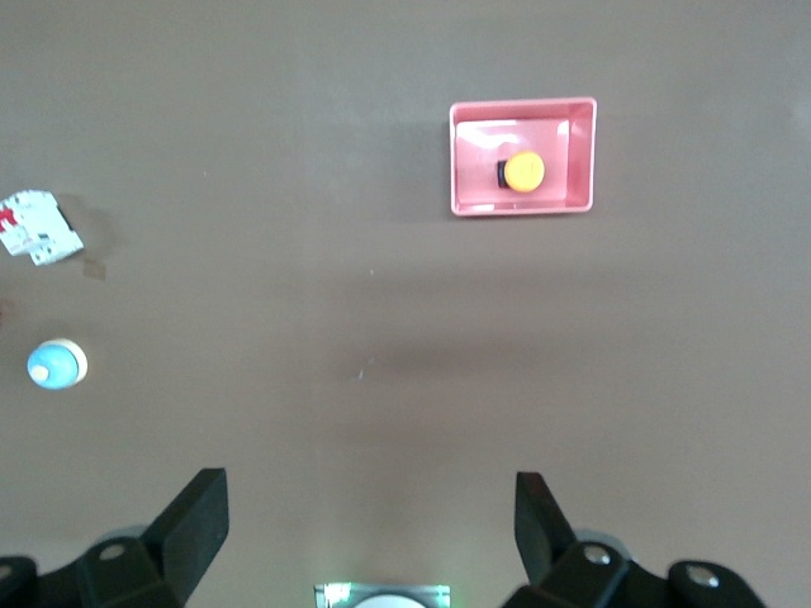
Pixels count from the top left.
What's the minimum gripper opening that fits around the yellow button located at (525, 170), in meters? Something like 0.039 meters.
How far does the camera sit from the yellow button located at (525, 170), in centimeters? Depth: 48.5 centimeters.
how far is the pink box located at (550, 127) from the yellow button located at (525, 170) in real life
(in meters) They're about 0.101 meters apart.
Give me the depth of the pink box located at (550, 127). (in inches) It's about 21.6 inches away.
